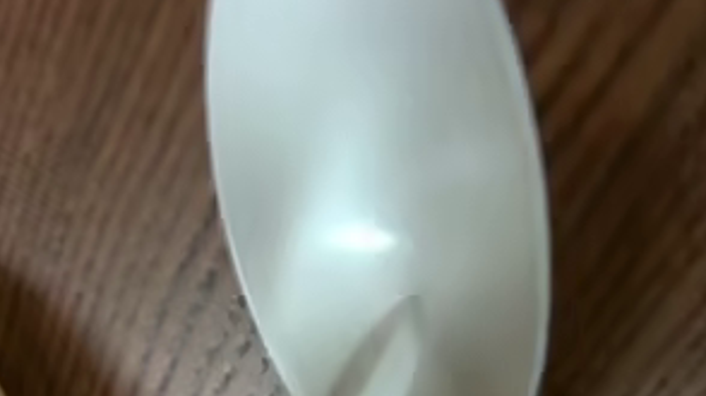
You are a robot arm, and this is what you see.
<question>Is the white spoon @ (375, 195) more distant from the camera than 0.032 m?
(a) Yes (b) No</question>
<answer>(a) Yes</answer>
<question>Is the spot at (411, 130) more distant from the camera than 0.041 m?
(a) Yes (b) No</question>
<answer>(a) Yes</answer>
<question>Is the spot at (411, 118) more distant from the camera than 0.05 m?
(a) Yes (b) No</question>
<answer>(a) Yes</answer>
<question>Is the spot at (678, 61) more distant from the camera than 0.1 m?
(a) Yes (b) No</question>
<answer>(b) No</answer>
<question>Is the spot at (656, 90) more distant from the camera than 0.17 m?
(a) No (b) Yes</question>
<answer>(a) No</answer>
